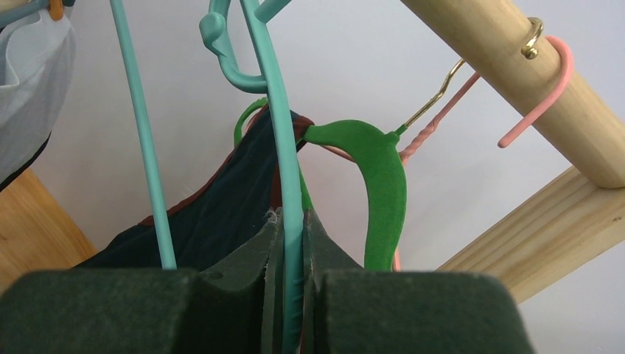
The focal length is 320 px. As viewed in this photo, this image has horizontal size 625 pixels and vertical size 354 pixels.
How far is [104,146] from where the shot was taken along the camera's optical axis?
0.503m

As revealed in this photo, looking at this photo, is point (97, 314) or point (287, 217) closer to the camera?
point (97, 314)

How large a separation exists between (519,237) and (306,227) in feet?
0.529

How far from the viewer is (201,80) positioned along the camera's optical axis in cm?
41.6

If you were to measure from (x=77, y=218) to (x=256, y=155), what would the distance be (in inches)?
18.27

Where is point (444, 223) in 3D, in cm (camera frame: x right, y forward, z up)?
(14.5, 34.0, -5.2)

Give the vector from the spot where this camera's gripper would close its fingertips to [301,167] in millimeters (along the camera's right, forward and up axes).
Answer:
(-4, 244, 29)

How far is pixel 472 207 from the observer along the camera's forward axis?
0.329 meters

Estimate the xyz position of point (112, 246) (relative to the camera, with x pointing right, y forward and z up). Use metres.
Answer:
(-0.240, 0.383, -0.087)

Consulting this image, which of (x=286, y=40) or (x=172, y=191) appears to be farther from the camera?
(x=172, y=191)

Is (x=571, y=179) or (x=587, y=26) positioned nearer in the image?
(x=571, y=179)

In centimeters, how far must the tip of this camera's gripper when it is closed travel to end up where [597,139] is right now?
15.2

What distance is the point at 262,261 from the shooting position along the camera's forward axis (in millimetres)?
85

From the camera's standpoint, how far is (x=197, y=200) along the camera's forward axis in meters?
0.317

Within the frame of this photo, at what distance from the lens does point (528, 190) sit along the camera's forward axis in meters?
0.309

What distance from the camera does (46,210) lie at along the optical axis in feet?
1.775

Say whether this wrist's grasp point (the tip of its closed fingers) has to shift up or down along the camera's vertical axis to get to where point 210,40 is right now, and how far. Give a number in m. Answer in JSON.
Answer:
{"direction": "up", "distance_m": 0.079}

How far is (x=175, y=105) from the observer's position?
0.438 metres

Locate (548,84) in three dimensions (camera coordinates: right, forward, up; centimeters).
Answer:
(10.8, 14.1, 4.1)

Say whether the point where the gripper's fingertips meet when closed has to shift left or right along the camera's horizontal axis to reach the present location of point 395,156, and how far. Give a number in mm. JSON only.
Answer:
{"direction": "right", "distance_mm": 52}

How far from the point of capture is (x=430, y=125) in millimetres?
183

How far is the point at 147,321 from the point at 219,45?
5.28 inches

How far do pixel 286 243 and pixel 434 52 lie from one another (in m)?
0.293

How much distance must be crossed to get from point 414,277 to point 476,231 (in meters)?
0.344

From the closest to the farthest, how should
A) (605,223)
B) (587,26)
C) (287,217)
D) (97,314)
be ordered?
(97,314) → (287,217) → (605,223) → (587,26)

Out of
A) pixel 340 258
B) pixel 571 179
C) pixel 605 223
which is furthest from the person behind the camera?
pixel 571 179

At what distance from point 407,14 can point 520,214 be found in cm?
22.7
